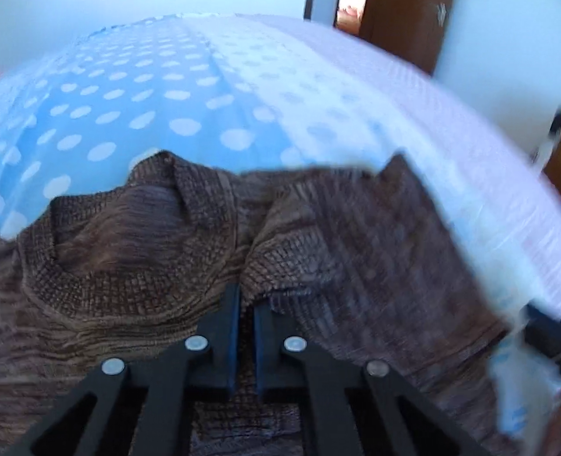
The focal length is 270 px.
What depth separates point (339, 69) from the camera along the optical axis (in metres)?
0.419

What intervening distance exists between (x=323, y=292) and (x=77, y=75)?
1.748ft

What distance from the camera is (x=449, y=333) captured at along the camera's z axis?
0.445 feet

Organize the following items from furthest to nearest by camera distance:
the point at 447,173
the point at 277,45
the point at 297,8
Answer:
the point at 297,8 > the point at 277,45 > the point at 447,173

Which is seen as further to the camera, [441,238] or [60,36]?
[60,36]

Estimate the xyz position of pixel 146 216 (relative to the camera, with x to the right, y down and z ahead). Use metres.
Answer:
(-0.082, -0.007, 0.150)

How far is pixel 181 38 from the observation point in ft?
1.542

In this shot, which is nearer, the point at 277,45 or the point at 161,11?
the point at 277,45

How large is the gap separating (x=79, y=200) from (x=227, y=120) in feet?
0.516

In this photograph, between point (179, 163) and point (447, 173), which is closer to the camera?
point (179, 163)

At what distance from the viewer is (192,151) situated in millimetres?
212

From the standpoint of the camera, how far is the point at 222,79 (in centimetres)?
31.1

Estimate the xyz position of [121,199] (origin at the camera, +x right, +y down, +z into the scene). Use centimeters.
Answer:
(-10.4, -1.8, 15.3)

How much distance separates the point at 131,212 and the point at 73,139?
166mm

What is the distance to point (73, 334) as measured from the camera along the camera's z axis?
10.5 cm

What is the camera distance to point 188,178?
167mm

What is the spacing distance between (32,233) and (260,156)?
193 mm

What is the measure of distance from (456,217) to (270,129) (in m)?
0.198

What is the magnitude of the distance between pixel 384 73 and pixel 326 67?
166 millimetres

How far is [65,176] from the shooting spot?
0.592 ft

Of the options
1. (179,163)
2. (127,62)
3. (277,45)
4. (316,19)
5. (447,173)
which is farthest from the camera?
(316,19)

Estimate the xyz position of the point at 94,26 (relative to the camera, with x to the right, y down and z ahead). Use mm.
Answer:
(-1183, -1366, 1075)

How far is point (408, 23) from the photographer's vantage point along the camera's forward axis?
1600mm
